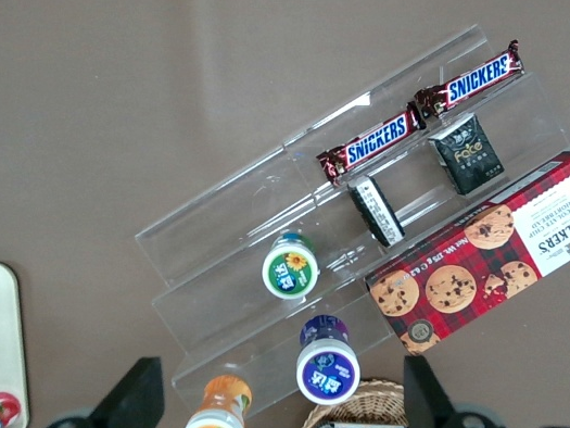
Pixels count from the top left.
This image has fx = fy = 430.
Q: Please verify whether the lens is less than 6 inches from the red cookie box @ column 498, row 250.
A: No
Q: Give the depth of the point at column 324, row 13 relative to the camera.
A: Roughly 21.3 inches
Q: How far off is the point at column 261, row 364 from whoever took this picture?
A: Roughly 20.8 inches
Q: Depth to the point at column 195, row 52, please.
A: Roughly 22.0 inches
